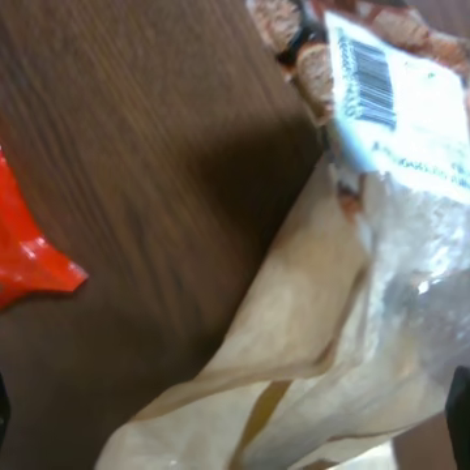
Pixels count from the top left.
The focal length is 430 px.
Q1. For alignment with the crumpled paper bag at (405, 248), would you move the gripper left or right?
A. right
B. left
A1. A

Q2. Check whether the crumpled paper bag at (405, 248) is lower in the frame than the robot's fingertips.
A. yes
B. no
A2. B

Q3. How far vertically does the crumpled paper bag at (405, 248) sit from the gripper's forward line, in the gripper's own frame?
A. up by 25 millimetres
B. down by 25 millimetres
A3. A

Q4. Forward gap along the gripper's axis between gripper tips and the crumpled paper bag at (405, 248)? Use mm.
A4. 21 millimetres

